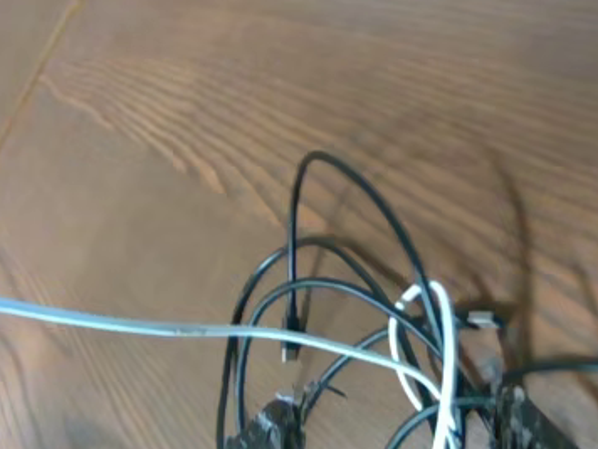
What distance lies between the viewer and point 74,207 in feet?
1.907

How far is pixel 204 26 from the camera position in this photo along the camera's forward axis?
1.734 feet

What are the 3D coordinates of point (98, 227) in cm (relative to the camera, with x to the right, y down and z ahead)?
(-18.1, 0.4, 53.4)

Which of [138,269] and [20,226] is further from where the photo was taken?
[20,226]

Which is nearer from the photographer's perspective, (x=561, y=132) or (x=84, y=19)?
(x=561, y=132)

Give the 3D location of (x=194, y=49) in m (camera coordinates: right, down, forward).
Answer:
(-0.093, -0.159, 0.528)

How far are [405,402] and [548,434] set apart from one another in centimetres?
19.6

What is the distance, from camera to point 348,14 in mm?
389

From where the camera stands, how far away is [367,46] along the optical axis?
1.198 feet

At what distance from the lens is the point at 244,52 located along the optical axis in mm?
466

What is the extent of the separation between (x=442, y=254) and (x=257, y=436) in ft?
0.667

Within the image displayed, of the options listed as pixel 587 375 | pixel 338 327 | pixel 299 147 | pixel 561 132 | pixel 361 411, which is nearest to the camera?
pixel 587 375

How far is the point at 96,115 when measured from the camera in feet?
2.052

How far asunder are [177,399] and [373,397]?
0.160m

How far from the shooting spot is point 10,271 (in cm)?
63.6

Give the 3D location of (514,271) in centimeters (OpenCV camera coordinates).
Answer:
(10.0, 2.2, 23.9)

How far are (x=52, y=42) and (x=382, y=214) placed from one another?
67.1 centimetres

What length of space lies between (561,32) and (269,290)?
22.2cm

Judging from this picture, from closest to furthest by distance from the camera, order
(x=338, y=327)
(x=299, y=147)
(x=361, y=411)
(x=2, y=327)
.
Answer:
1. (x=361, y=411)
2. (x=338, y=327)
3. (x=299, y=147)
4. (x=2, y=327)

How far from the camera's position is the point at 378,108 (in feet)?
1.104

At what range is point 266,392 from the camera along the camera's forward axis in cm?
32.1

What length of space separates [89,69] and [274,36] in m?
0.329

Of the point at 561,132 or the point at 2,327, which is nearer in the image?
the point at 561,132
